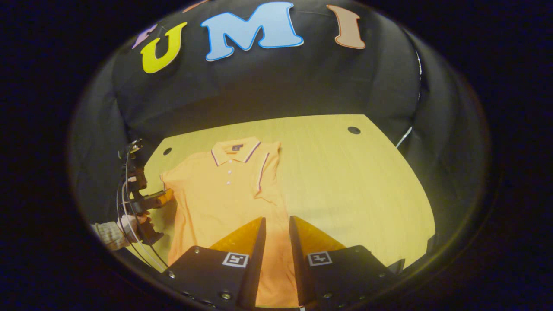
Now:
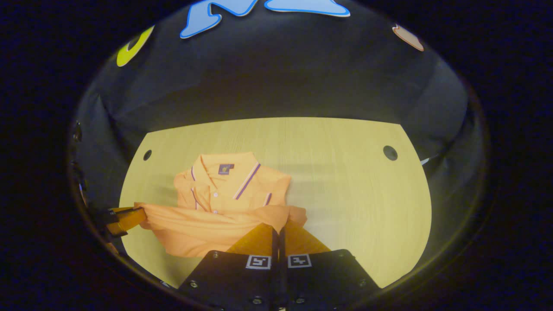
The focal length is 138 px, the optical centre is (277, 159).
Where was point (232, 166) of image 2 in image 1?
[241, 145]
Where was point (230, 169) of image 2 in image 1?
[240, 147]
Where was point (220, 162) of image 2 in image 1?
[232, 144]
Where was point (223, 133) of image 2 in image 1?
[233, 131]
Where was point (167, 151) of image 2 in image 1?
[185, 147]
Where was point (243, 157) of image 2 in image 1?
[249, 140]
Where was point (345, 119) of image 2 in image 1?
[318, 116]
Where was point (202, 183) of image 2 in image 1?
[220, 156]
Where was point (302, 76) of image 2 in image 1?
[282, 88]
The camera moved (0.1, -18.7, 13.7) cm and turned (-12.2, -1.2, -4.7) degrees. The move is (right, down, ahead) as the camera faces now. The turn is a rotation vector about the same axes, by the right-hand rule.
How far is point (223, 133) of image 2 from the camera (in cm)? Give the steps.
Match in image 1: (233, 131)
Lens distortion: too large to triangulate
Depth by eye ≈ 41.2 cm
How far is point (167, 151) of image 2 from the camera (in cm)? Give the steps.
Match in image 1: (185, 147)
Lens distortion: too large to triangulate
Depth by eye ≈ 39.4 cm
